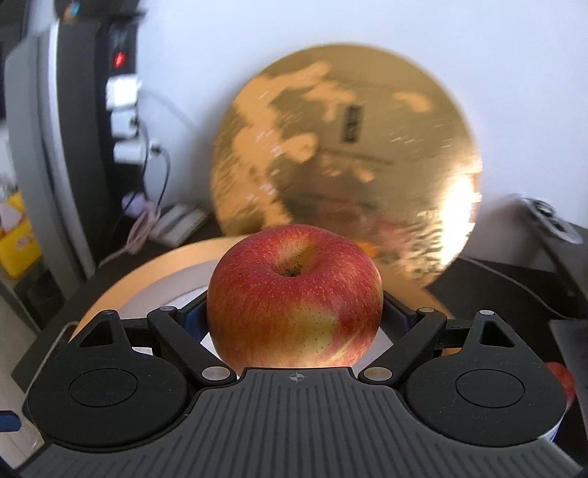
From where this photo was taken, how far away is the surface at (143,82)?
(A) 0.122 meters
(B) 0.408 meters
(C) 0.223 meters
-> B
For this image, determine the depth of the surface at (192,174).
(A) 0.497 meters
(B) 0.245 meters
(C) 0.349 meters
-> A
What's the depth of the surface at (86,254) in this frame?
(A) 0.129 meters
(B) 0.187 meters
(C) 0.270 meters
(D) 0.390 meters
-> D
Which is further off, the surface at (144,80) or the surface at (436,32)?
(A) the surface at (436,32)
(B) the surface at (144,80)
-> B
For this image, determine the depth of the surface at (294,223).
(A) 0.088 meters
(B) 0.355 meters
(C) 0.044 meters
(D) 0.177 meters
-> B
